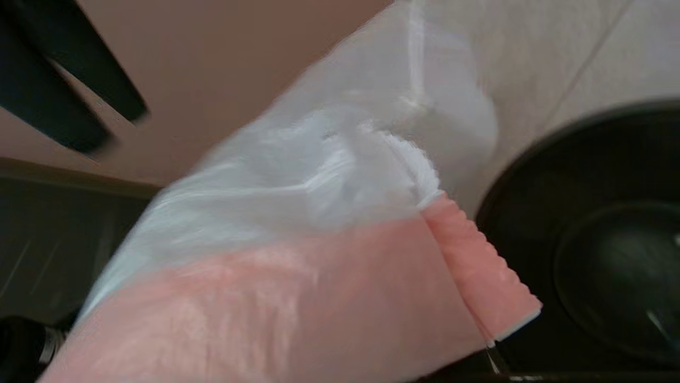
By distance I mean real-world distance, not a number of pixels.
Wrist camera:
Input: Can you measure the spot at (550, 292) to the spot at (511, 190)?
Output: About 21.3 cm apart.
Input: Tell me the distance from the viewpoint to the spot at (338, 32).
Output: Roughly 58.2 cm from the viewpoint.
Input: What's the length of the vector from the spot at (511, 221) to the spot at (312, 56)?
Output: It's about 40.9 cm.
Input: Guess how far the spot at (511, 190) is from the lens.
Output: Roughly 33.7 cm from the viewpoint.
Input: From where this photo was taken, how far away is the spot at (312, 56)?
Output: 57.6 cm or so.
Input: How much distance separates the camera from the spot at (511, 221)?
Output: About 37.1 cm from the camera.
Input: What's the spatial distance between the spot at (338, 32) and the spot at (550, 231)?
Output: Straight line: 44.9 cm.
